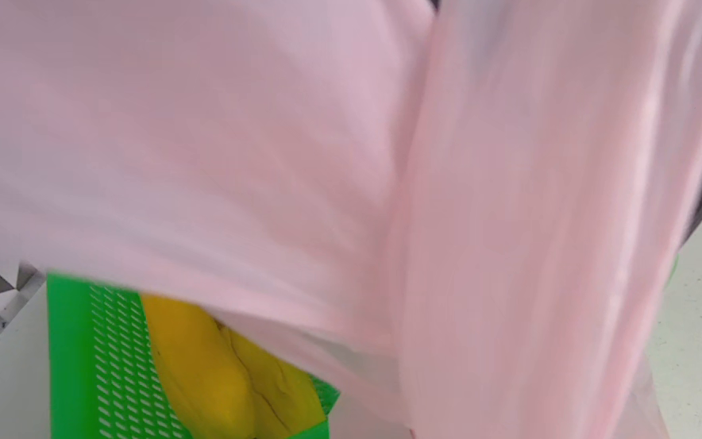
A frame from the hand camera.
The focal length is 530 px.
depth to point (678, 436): 30.8 cm
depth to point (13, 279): 56.1 cm
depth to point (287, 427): 33.2 cm
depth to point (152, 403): 37.4 cm
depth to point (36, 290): 56.6 cm
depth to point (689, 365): 34.1 cm
